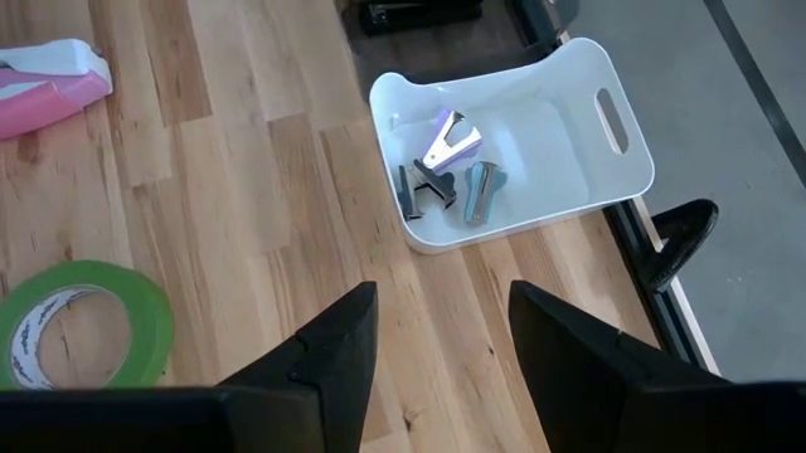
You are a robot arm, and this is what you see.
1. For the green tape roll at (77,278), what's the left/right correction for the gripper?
Left 26.5 centimeters
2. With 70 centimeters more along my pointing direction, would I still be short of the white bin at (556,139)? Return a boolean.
False
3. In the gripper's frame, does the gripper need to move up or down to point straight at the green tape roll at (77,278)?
Down
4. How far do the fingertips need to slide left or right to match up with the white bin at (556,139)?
Right 12.8 centimeters
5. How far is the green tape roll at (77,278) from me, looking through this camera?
30.7 centimeters
